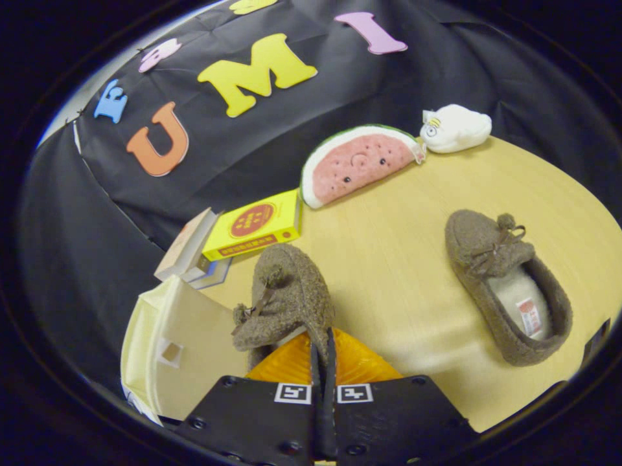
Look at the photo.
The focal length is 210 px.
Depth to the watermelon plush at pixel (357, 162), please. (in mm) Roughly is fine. 413
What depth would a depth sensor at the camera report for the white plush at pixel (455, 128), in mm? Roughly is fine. 322
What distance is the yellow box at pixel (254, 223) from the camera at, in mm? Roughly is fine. 501
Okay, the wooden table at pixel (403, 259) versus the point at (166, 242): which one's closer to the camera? wooden table at pixel (403, 259)
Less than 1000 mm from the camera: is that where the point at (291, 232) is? Yes
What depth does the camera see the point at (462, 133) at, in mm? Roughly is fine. 315
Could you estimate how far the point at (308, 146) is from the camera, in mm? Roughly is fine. 683
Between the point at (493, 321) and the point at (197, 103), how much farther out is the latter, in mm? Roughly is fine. 416
